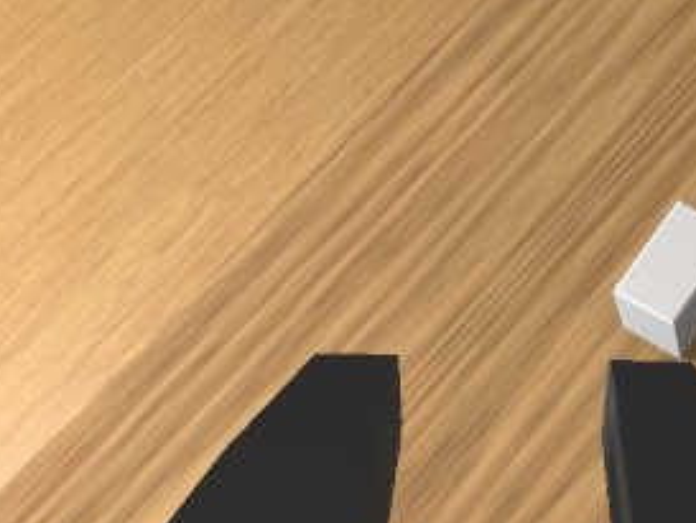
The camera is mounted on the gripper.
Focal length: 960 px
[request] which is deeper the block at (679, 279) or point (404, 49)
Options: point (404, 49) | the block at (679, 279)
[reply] point (404, 49)
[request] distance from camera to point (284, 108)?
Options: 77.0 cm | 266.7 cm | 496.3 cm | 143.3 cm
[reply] 143.3 cm
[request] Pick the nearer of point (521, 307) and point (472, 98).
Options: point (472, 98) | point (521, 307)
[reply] point (521, 307)
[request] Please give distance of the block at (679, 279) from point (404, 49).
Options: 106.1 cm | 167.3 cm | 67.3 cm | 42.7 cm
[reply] 106.1 cm
